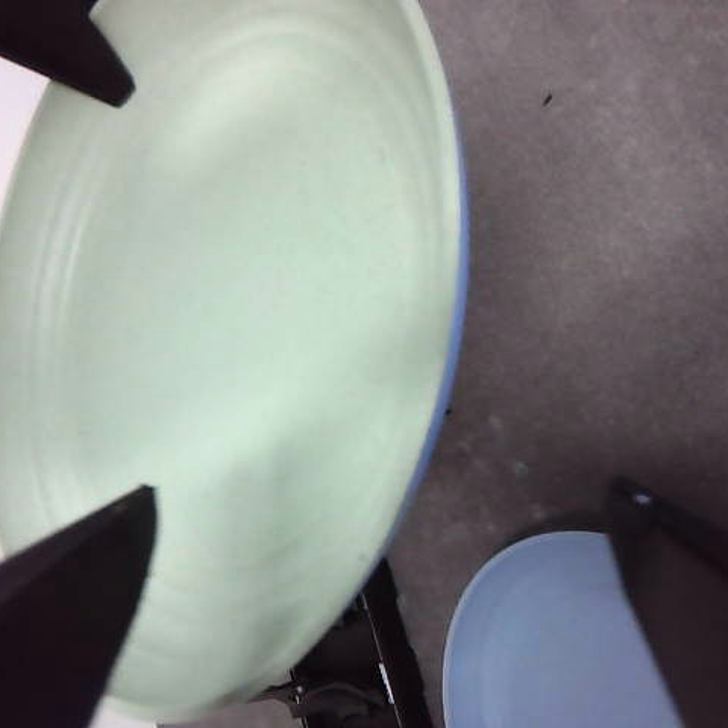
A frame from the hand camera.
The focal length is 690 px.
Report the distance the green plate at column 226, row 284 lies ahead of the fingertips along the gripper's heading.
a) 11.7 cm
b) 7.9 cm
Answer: b)
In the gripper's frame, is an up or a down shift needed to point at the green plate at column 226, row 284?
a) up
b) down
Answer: a)
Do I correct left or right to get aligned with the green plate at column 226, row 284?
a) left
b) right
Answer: a)
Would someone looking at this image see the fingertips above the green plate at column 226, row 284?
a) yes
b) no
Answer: b)
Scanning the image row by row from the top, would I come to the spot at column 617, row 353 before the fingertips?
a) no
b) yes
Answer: b)
